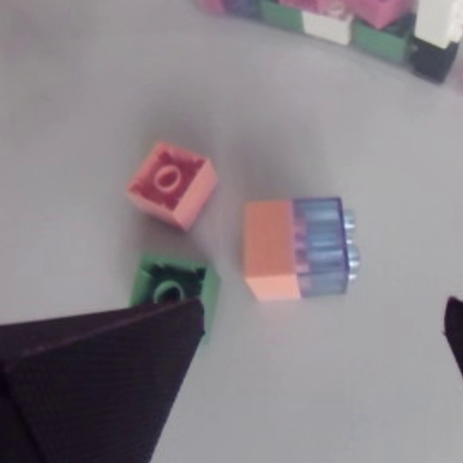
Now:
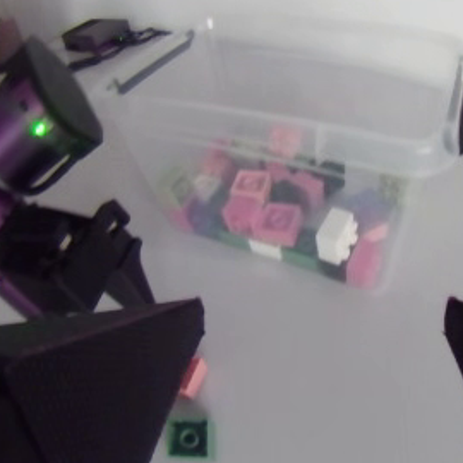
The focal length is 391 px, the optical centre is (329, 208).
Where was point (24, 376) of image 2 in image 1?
on the gripper
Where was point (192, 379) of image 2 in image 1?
[188, 197]
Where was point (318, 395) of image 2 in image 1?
[396, 244]
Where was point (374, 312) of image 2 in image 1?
out of view
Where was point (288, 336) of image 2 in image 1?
[353, 148]
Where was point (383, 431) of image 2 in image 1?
out of view
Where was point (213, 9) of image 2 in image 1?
out of view
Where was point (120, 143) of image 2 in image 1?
out of view
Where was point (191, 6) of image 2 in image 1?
out of view
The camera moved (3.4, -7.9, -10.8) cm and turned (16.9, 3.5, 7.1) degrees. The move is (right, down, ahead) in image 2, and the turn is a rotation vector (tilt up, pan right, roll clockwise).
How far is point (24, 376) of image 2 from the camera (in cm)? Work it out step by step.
Match in image 1: it moves with the camera, so can't triangulate
Estimated depth ≈ 3.7 cm
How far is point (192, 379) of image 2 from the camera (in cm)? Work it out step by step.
Match in image 1: (188, 197)
Lens distortion: too large to triangulate
Estimated depth ≈ 26.3 cm
